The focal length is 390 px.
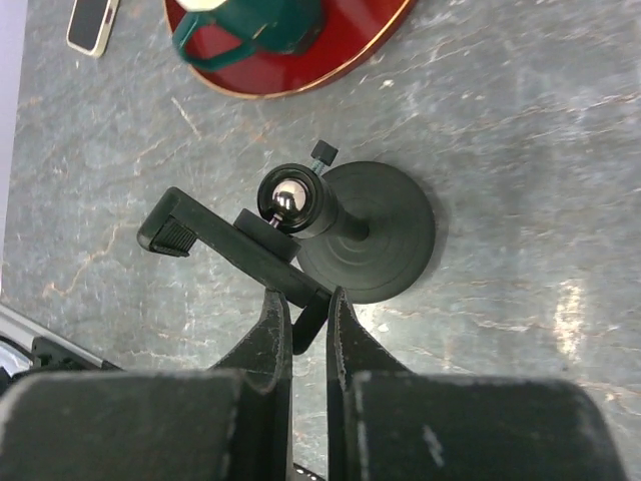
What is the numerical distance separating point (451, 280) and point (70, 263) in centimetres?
50.1

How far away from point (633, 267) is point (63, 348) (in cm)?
63.6

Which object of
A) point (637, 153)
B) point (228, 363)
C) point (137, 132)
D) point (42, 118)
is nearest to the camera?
point (228, 363)

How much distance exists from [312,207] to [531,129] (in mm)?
208

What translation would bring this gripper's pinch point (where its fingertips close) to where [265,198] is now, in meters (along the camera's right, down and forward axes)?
(-0.018, -0.037, 0.002)

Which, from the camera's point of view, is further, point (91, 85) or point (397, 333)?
point (91, 85)

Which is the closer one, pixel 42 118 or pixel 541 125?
pixel 541 125

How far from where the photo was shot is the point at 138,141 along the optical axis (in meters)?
0.468

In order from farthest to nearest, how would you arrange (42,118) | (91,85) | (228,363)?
(42,118) → (91,85) → (228,363)

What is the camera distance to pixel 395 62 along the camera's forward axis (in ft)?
1.051

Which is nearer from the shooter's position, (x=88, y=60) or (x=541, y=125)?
(x=541, y=125)

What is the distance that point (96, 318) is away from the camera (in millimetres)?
505

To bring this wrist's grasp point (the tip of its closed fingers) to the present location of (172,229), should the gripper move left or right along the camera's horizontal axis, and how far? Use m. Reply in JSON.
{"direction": "left", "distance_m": 0.053}

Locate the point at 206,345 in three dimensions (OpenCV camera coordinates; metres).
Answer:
(-0.119, 0.110, 0.416)

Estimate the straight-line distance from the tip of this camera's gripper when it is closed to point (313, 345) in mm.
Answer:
220

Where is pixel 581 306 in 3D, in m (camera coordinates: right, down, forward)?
(0.176, 0.043, 0.260)

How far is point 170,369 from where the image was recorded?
1.449ft

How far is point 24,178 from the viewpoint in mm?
592

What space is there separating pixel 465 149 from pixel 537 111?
0.053 m

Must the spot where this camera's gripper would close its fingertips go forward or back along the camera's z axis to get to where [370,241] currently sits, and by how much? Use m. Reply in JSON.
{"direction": "forward", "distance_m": 0.162}

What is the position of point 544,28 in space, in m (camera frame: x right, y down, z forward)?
(0.158, -0.149, 0.271)

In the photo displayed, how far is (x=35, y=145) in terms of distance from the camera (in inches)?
22.73

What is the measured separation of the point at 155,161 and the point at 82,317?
242 millimetres

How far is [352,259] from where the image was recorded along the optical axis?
1.034 feet

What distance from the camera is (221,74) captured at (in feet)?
1.312

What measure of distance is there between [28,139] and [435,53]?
0.601 m

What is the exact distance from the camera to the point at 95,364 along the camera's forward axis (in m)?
0.505
